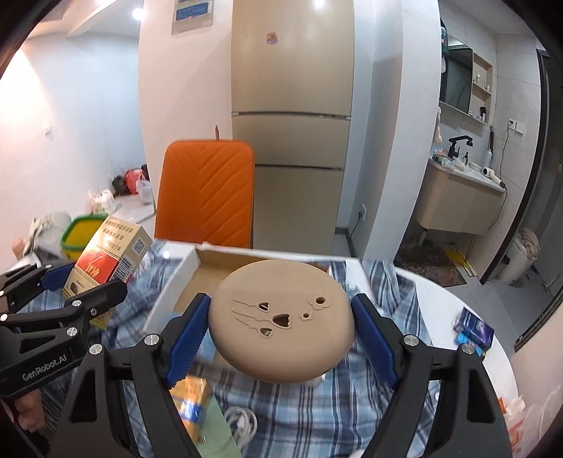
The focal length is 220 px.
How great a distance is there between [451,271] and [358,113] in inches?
56.77

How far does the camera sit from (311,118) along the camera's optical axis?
0.805 meters

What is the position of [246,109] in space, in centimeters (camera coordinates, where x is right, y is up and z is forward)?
(-14.8, 54.4, 79.5)

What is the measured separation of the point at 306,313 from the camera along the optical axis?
100 millimetres

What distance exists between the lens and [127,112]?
2.096 m

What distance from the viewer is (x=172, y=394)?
0.582 feet

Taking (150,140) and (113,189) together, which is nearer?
(150,140)

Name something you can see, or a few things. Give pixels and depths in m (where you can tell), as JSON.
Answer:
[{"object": "blue packet", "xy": [471, 327]}, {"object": "open cardboard box", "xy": [211, 271], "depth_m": 0.369}, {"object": "white cable", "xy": [242, 422]}]

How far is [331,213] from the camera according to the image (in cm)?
107.3

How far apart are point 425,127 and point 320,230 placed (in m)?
0.807

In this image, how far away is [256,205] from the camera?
3.520 feet

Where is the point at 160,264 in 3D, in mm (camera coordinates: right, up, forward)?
(-239, -52, 379)

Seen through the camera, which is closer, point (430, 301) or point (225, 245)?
point (430, 301)

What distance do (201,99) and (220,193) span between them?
1076 millimetres

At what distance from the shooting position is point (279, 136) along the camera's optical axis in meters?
0.861

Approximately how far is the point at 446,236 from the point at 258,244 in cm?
174.5

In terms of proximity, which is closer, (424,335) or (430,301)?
(424,335)

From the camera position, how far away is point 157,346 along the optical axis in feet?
0.218
